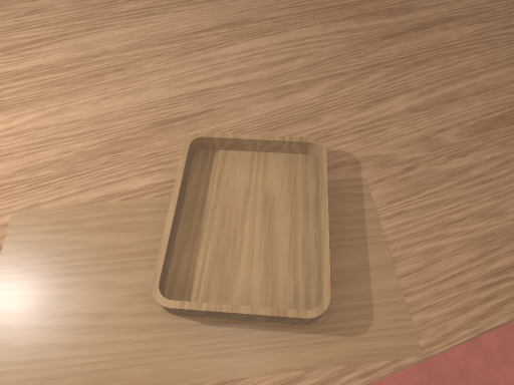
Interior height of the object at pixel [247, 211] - 2.7 cm
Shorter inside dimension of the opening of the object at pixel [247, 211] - 17.2 cm
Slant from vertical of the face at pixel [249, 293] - 90°
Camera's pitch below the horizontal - 59°
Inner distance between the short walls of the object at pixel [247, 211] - 21.7 cm
